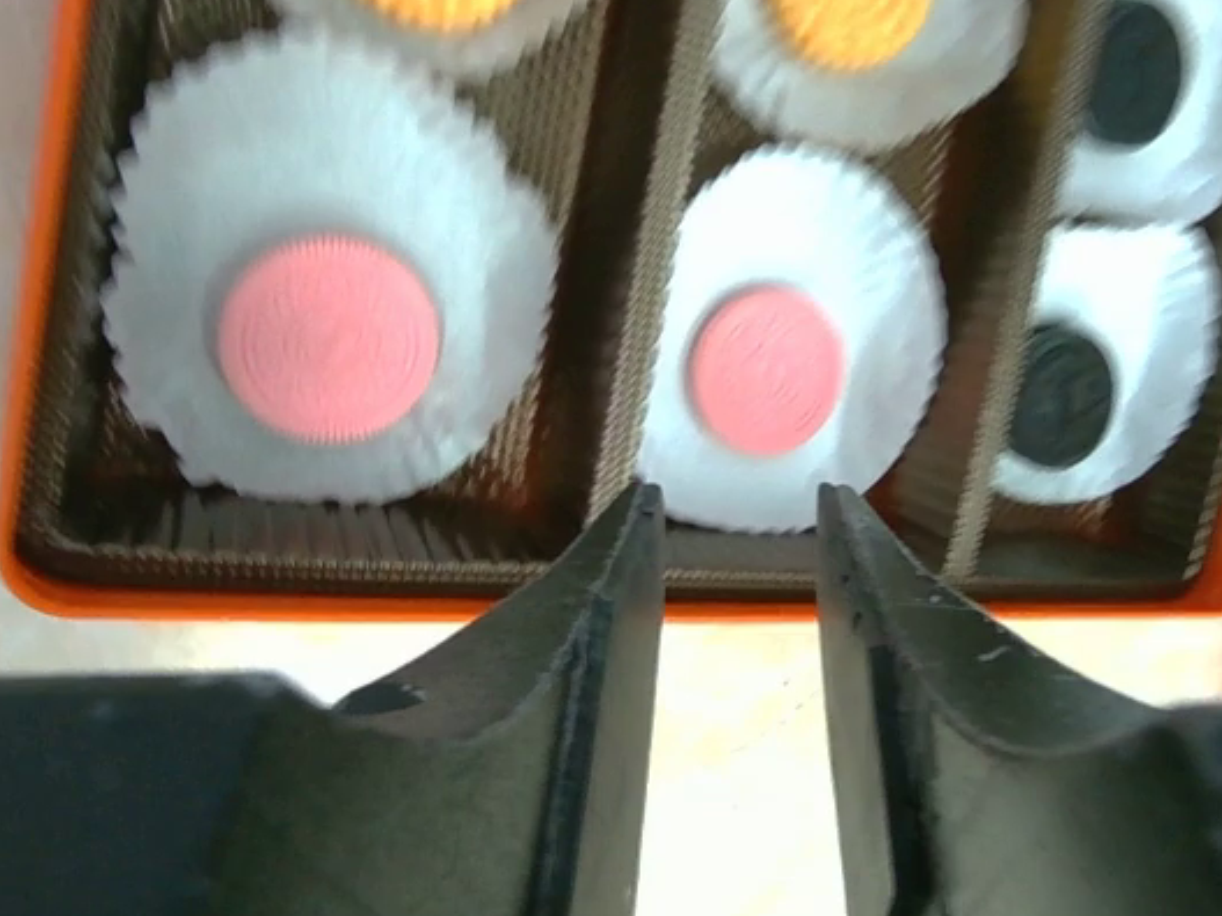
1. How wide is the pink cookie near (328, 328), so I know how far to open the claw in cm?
4.4
